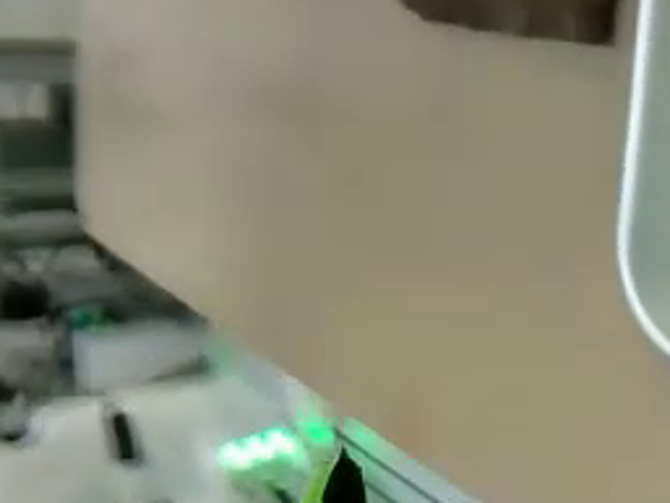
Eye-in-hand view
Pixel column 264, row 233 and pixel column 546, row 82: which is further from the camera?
pixel column 264, row 233
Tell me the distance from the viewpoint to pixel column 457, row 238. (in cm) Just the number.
50.2
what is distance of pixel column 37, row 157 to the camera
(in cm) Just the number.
242.0
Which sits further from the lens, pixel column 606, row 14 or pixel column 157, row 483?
pixel column 157, row 483
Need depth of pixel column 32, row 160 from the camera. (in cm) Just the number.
239.2
